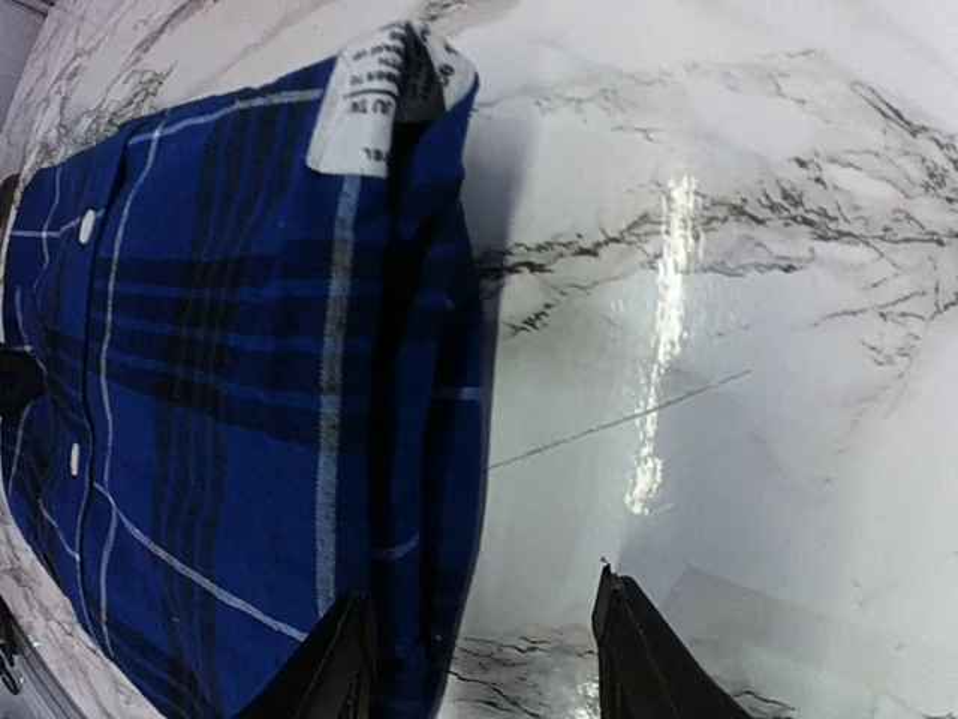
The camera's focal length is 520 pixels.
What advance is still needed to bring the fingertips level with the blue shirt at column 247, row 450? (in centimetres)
2 cm
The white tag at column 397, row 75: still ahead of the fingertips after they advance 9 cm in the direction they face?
Nope
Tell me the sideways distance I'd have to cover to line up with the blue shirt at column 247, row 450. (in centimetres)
Left: 5 cm
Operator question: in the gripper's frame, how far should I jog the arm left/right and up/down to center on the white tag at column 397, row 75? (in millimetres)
Left: 14 mm, up: 97 mm
